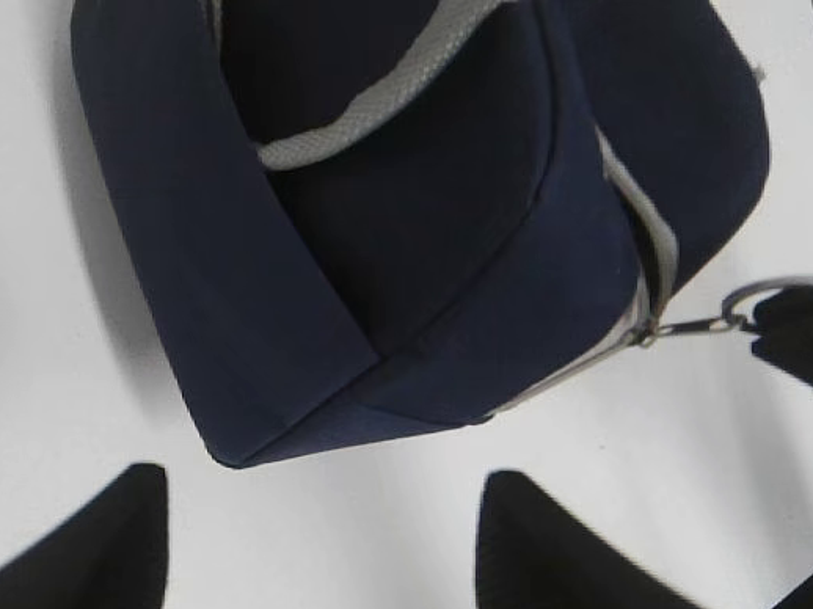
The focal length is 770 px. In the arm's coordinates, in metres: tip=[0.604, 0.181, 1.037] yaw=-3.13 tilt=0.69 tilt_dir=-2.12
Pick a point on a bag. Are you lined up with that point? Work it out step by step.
Bag: pixel (413, 253)
Going straight down, the gripper lands at: (95, 522)
Error right in the picture: about 0.052 m
Error up in the picture: about 0.075 m
Picture right, in the arm's axes = (cos(yaw), sin(yaw)) = (cos(-3.13), sin(-3.13)) = (-1.000, -0.012)
Picture up, in the arm's axes = (-sin(yaw), cos(yaw)) = (0.012, -1.000)
Move = error right * picture right + error up * picture up = 0.052 * (-1.000, -0.012) + 0.075 * (0.012, -1.000) = (-0.051, -0.076) m
Target = tip + move = (0.604, 0.181) + (-0.051, -0.076) = (0.553, 0.105) m
Distance to move = sqrt((-0.051)^2 + (-0.076)^2) = 0.092 m
Lined up (within 0.02 m)? 0.092 >= 0.02, so no
